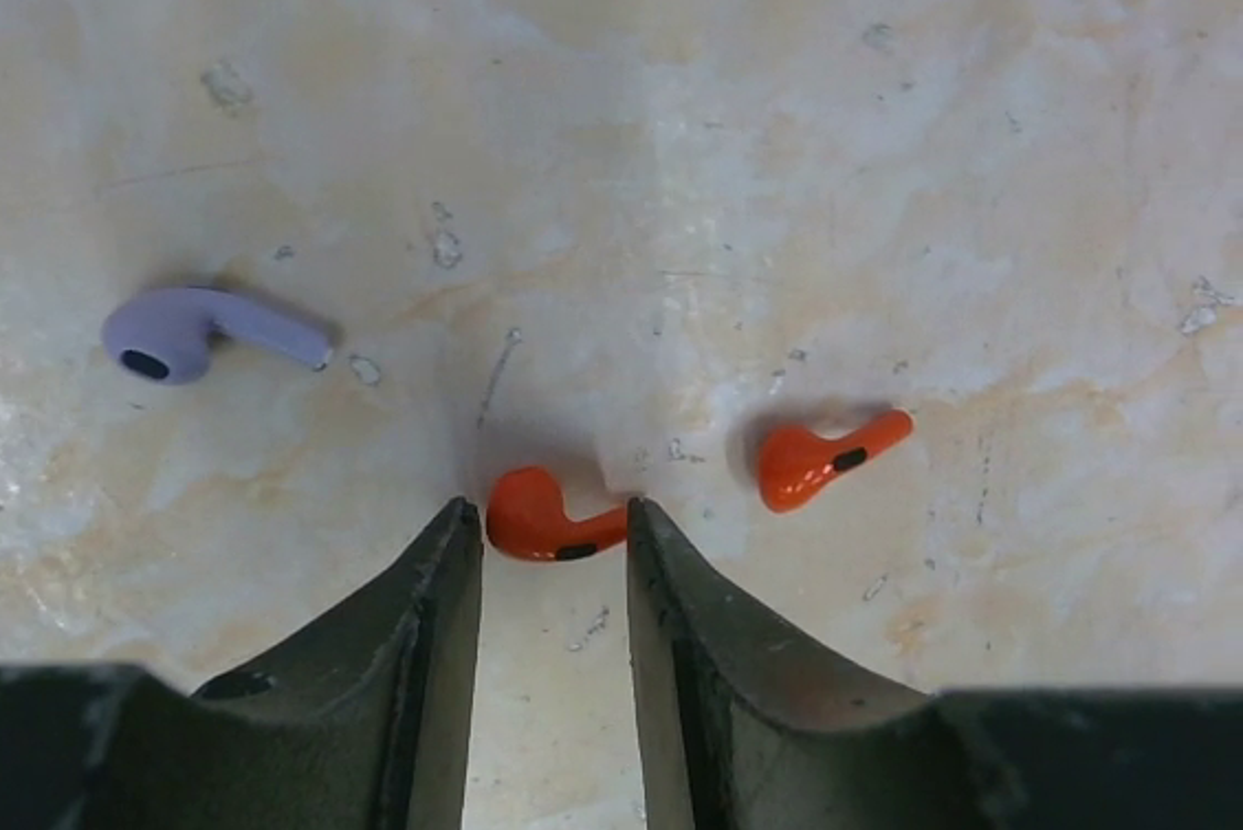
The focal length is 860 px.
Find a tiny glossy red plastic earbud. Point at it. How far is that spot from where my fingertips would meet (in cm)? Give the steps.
Where the fingertips would meet: pixel (555, 524), depth ≈ 14.9 cm
Tiny glossy red plastic earbud: pixel (540, 525), depth ≈ 15.3 cm
Forward = object depth − fingertip depth = 15.3 − 14.9 = 0.4 cm
Right of the fingertips ≈ -0.3 cm
Down from the fingertips ≈ 0.1 cm
Total distance = √(forward² + right² + down²) = √(0.4² + (-0.3)² + 0.1²) = 0.5 cm
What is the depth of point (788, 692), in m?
0.072
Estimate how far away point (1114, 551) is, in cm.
19.2
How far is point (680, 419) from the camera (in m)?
0.158
